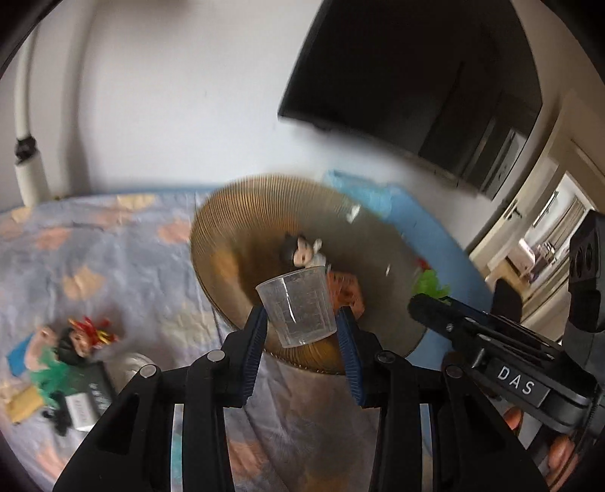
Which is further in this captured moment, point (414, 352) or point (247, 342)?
point (414, 352)

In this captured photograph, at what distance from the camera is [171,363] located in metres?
0.163

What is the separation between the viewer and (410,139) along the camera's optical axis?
0.316 metres

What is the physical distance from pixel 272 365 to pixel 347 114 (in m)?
0.293

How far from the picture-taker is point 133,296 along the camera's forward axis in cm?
18.8

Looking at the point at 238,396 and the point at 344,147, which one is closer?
the point at 238,396

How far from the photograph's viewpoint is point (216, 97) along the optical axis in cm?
25.3

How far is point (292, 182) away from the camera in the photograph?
0.314 m

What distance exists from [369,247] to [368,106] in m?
0.193

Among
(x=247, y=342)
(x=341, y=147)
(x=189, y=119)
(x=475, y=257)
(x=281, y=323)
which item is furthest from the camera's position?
(x=475, y=257)

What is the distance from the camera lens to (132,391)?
1.92 inches

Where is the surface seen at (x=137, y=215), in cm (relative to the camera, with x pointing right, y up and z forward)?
(-21.7, 4.9, 25.1)

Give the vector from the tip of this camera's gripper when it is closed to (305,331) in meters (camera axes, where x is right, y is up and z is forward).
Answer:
(0.003, -0.008, -0.010)

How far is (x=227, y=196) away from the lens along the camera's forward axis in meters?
0.248

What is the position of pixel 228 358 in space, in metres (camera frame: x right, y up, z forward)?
(-0.026, -0.038, 0.074)

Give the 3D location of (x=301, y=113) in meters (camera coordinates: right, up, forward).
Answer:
(0.002, 0.156, 0.228)

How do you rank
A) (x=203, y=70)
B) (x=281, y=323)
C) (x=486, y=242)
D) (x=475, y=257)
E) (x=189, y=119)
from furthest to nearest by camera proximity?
1. (x=475, y=257)
2. (x=486, y=242)
3. (x=189, y=119)
4. (x=203, y=70)
5. (x=281, y=323)

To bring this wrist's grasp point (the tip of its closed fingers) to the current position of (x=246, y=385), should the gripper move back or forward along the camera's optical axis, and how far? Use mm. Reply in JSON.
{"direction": "back", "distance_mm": 61}

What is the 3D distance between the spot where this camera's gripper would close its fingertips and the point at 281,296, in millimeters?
18

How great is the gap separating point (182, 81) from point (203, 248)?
231 millimetres

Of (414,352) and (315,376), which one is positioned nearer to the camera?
(315,376)

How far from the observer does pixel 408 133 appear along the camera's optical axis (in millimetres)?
303

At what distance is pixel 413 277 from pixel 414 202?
0.240 m

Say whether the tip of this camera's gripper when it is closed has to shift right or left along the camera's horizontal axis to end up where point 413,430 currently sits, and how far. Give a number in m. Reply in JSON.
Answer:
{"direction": "right", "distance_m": 0.029}

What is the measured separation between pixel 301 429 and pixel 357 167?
45.8cm

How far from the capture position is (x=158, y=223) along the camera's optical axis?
0.860ft

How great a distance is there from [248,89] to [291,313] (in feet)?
1.002
